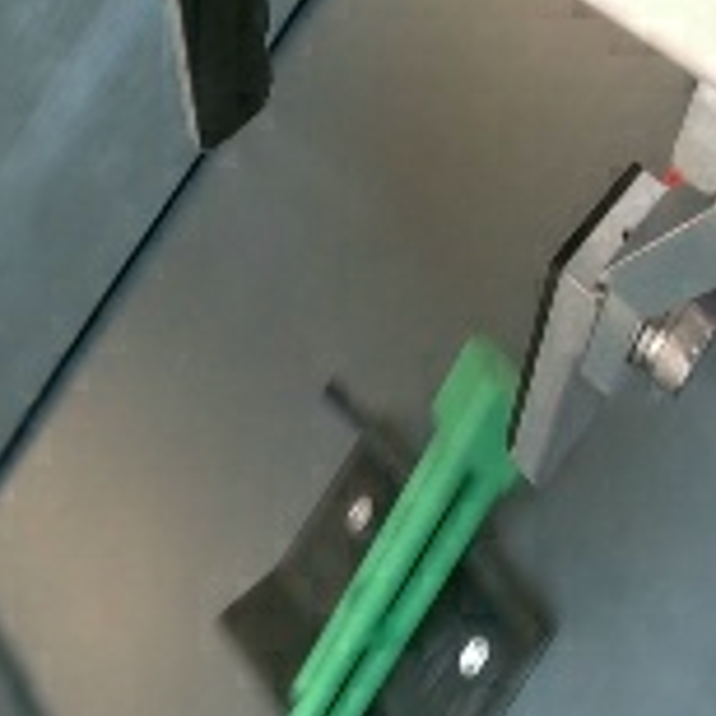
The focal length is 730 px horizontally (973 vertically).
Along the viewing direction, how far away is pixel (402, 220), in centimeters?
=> 40.3 cm
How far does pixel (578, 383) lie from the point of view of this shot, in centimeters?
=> 12.4 cm
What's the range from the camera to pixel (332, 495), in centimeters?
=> 37.6 cm
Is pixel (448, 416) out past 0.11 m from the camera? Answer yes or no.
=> yes
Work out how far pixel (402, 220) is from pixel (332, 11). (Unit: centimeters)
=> 11.4 cm
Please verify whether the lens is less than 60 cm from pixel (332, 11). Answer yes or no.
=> yes
